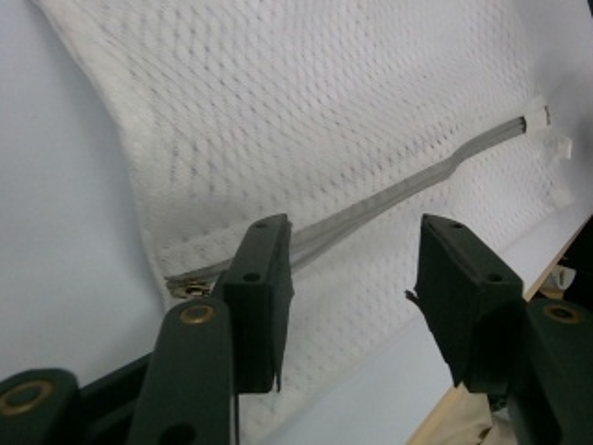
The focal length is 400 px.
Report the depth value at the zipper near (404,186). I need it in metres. About 0.20 metres
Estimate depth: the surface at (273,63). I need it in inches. About 7 inches
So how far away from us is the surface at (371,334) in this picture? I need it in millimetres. About 191 millimetres
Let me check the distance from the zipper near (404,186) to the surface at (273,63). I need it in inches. About 3 inches
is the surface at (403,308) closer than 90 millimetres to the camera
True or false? False
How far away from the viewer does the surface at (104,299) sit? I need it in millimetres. About 133 millimetres
